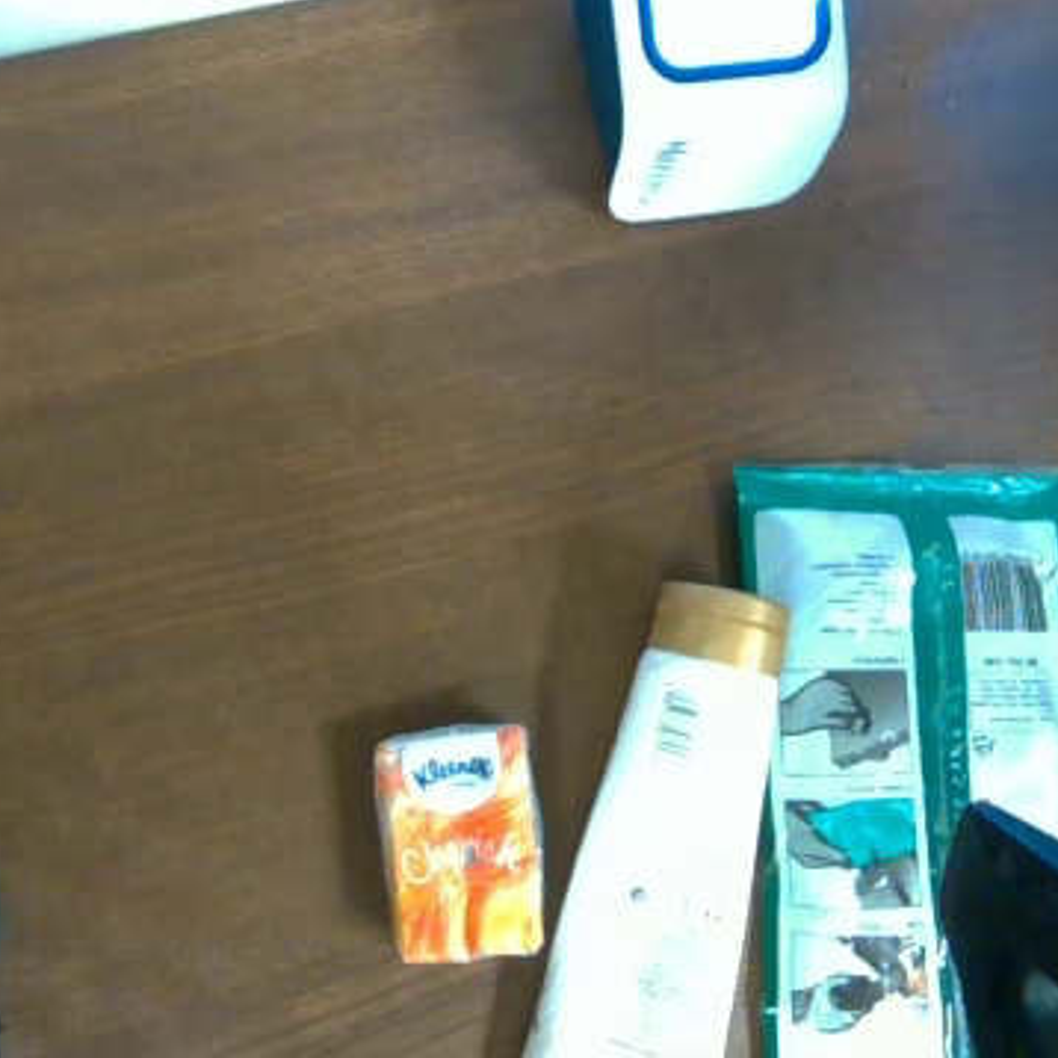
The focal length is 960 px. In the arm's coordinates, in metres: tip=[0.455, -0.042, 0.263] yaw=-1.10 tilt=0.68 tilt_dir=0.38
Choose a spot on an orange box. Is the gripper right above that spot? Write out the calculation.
Orange box: pixel (456, 793)
Going straight down, the gripper lands at: (418, 776)
Offset right in the image ≈ 0.013 m
Offset up in the image ≈ -0.005 m
Image right, in the arm's axes = (cos(yaw), sin(yaw)) = (cos(-1.10), sin(-1.10)) = (0.454, -0.891)
Image up, in the arm's axes = (-sin(yaw), cos(yaw)) = (0.891, 0.454)
Move = offset right * image right + offset up * image up = 0.013 * (0.454, -0.891) + (-0.005) * (0.891, 0.454) = (0.001, -0.014) m
Target = tip + move = (0.455, -0.042) + (0.001, -0.014) = (0.456, -0.056) m
Length of the move = sqrt(0.001^2 + (-0.014)^2) = 0.014 m
Lined up (within 0.02 m)? 0.014 < 0.02, so yes
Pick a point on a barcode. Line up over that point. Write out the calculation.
Barcode: pixel (1000, 574)
Going straight down, the gripper lands at: (418, 776)
Offset right in the image ≈ 0.228 m
Offset up in the image ≈ 0.078 m
Image right, in the arm's axes = (cos(yaw), sin(yaw)) = (cos(-1.10), sin(-1.10)) = (0.454, -0.891)
Image up, in the arm's axes = (-sin(yaw), cos(yaw)) = (0.891, 0.454)
Move = offset right * image right + offset up * image up = 0.228 * (0.454, -0.891) + 0.078 * (0.891, 0.454) = (0.173, -0.168) m
Target = tip + move = (0.455, -0.042) + (0.173, -0.168) = (0.628, -0.210) m
Length of the move = sqrt(0.173^2 + (-0.168)^2) = 0.241 m
Lined up already (within 0.02 m)? 0.241 >= 0.02, so no
